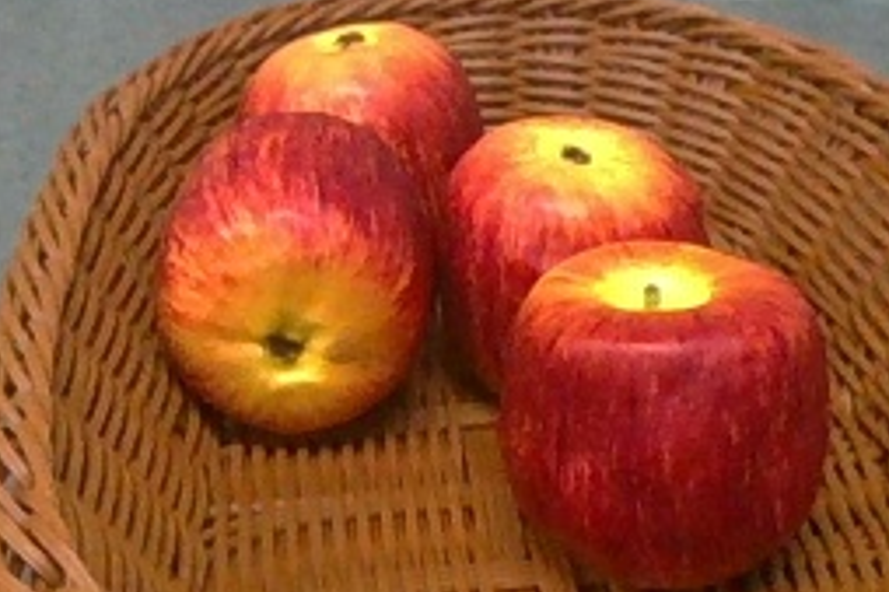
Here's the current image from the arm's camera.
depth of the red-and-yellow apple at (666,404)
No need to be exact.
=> 26cm
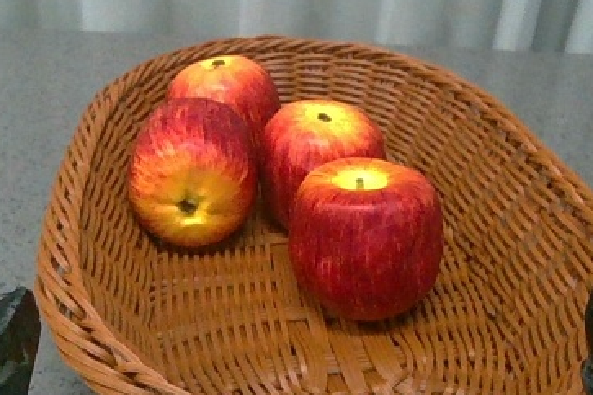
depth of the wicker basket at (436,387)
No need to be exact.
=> 26cm
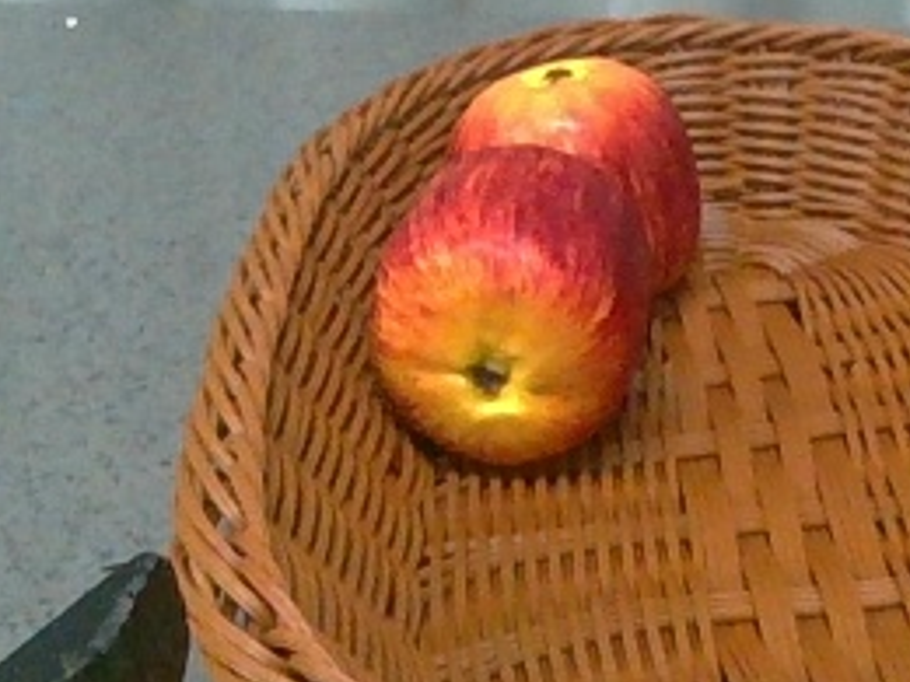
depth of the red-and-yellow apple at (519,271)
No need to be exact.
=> 30cm
